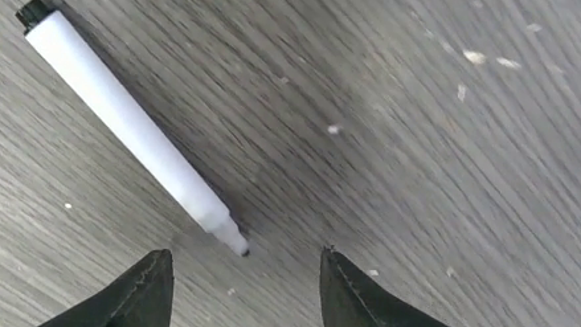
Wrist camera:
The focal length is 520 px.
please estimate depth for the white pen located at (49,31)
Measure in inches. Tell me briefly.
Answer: About 4.6 inches.
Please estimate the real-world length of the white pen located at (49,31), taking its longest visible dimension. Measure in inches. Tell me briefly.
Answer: 3.3 inches.
